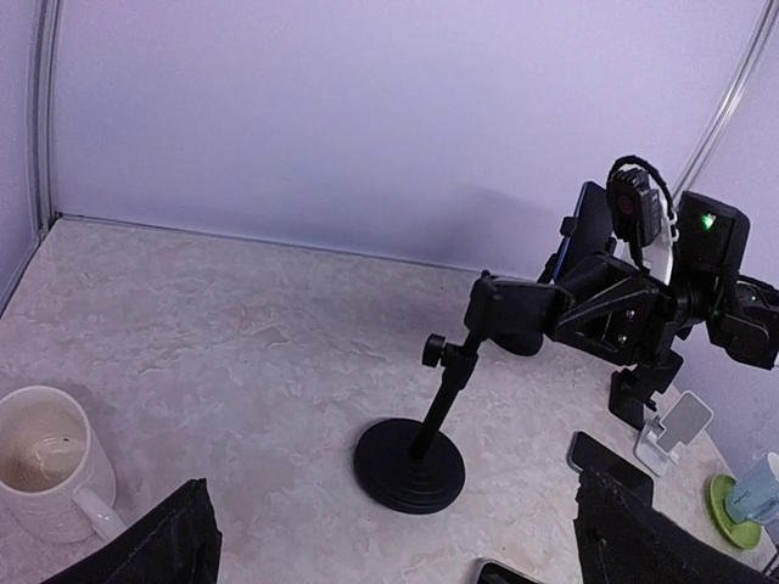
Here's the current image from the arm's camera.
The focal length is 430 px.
How far is it, along the gripper's heading, from the fingertips to the cream mug near (46,455)?
A: 11.8 centimeters
B: 6.4 centimeters
A
how far is the cream mug near (46,455) off the gripper centerline, left or right?
A: left by 29.6 centimeters
B: right by 29.6 centimeters
A
